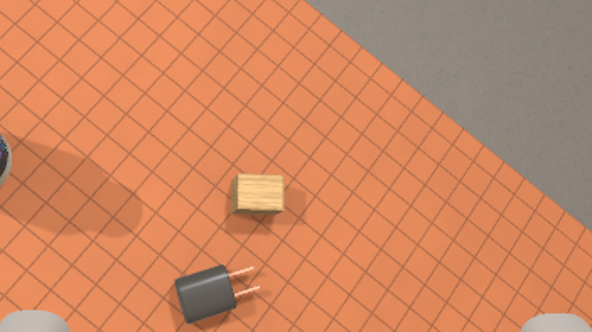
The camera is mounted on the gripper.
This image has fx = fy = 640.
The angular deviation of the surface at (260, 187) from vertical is 90 degrees.
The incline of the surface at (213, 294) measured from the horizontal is 1 degree.
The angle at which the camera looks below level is 72 degrees.
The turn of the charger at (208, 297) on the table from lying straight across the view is 18 degrees.
